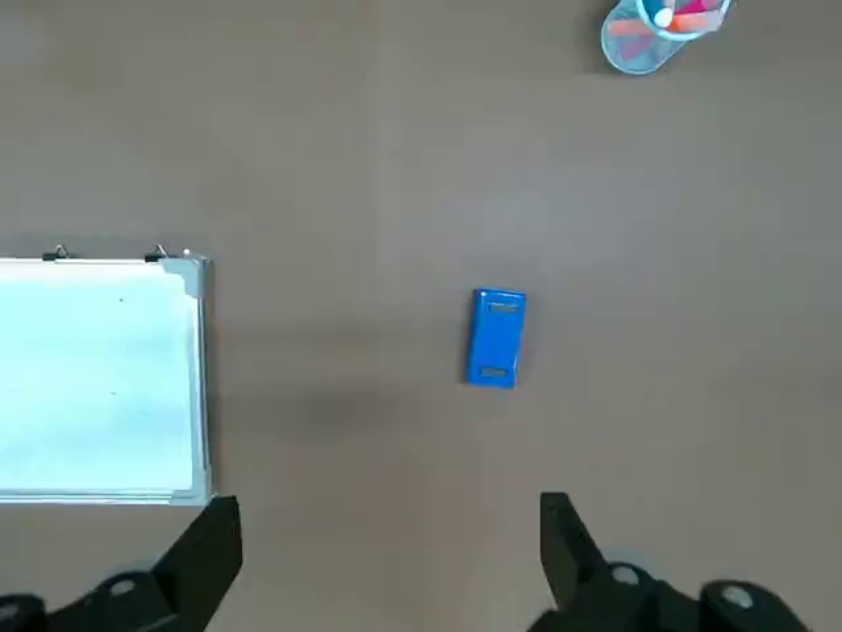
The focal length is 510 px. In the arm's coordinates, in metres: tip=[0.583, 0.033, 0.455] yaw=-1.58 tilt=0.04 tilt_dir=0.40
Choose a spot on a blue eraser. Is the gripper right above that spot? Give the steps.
Blue eraser: at (497, 308)
Where the gripper would land: (422, 334)
Error right in the picture ≈ 0.084 m
Error up in the picture ≈ 0.032 m
Picture right, in the arm's axes = (cos(yaw), sin(yaw)) = (cos(-1.58), sin(-1.58)) = (-0.009, -1.000)
Picture up, in the arm's axes = (-sin(yaw), cos(yaw)) = (1.000, -0.009)
Move = error right * picture right + error up * picture up = 0.084 * (-0.009, -1.000) + 0.032 * (1.000, -0.009) = (0.031, -0.084) m
Goal = tip + move = (0.583, 0.033) + (0.031, -0.084) = (0.614, -0.051) m
Distance to move = sqrt(0.031^2 + (-0.084)^2) = 0.090 m
Lined up (within 0.02 m)? 0.090 >= 0.02, so no
